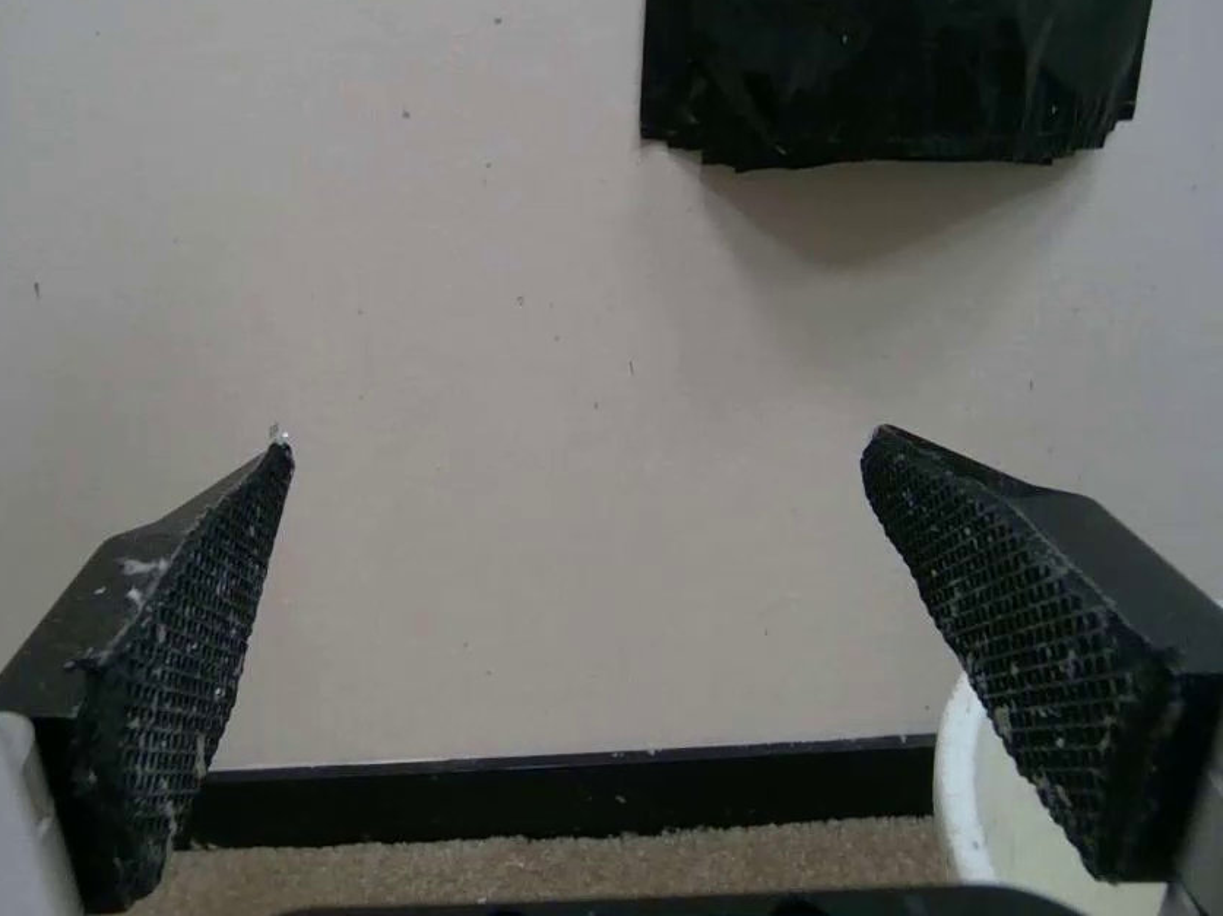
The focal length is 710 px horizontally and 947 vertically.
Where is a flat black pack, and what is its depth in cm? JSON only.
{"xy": [903, 10], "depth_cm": 40.3}
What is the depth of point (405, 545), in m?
0.53
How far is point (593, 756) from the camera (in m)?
0.56
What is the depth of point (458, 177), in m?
0.47
